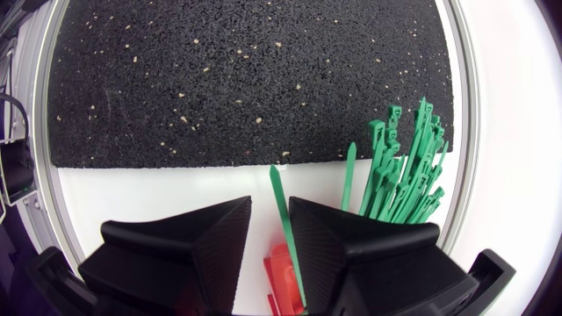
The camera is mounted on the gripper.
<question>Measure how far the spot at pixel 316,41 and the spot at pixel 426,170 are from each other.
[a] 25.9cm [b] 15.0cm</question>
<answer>b</answer>
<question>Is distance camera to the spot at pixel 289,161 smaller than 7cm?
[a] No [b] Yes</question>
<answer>a</answer>
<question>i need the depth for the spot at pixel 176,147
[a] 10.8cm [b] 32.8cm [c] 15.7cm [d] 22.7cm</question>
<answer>c</answer>
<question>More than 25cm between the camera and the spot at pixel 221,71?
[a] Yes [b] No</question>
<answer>b</answer>
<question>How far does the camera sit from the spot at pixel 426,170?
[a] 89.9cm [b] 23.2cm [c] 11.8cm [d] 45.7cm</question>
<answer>c</answer>
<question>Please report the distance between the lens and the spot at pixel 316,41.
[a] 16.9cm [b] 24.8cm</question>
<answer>a</answer>
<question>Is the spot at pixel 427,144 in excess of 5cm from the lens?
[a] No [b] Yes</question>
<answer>b</answer>
